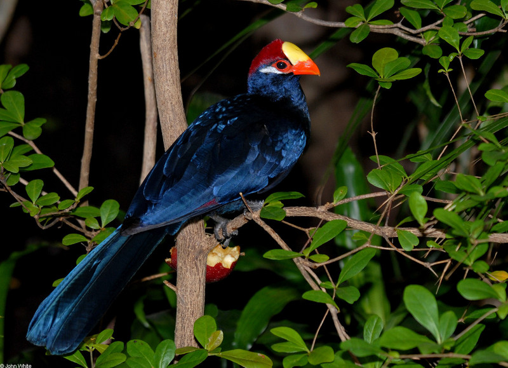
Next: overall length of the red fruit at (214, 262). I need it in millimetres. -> 78
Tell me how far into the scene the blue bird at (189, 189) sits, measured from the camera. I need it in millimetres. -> 811
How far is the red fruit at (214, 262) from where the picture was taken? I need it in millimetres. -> 814
